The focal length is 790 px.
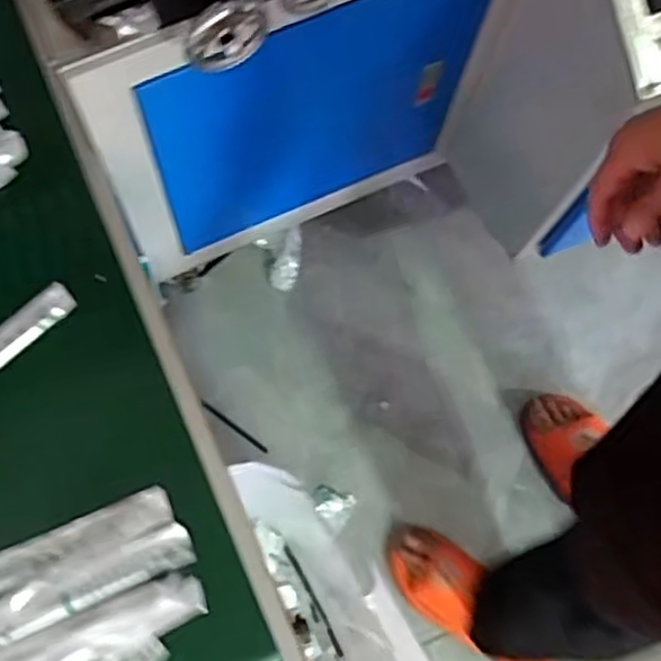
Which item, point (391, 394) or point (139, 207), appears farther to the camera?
point (391, 394)

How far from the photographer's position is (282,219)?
1.05 meters

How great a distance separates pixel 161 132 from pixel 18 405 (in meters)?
0.29

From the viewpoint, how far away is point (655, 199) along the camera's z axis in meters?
0.50

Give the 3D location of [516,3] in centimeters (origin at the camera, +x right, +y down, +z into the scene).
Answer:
(18.1, -32.4, 78.9)

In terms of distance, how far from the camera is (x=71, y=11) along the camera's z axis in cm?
54.7

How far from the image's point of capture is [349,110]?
34.03 inches

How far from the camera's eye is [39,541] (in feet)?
1.98

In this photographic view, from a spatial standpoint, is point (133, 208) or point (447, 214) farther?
point (447, 214)

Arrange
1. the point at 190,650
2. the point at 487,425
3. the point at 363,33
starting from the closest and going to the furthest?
the point at 190,650
the point at 363,33
the point at 487,425

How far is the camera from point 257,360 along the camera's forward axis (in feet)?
3.68

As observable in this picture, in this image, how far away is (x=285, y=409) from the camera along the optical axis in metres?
1.11

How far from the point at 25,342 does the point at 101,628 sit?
23.6cm

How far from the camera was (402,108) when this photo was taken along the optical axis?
3.007ft

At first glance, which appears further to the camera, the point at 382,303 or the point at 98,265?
the point at 382,303

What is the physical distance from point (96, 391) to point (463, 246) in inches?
26.62

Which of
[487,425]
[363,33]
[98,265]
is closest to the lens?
[98,265]

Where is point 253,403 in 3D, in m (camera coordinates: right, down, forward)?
(-0.110, 0.100, 1.101)

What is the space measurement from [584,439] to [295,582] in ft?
1.35

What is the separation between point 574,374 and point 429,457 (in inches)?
9.33

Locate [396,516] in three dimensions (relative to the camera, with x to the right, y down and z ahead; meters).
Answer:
(0.084, 0.244, 1.076)

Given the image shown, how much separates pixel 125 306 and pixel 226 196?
0.966ft

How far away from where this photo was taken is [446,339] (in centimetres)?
115.2
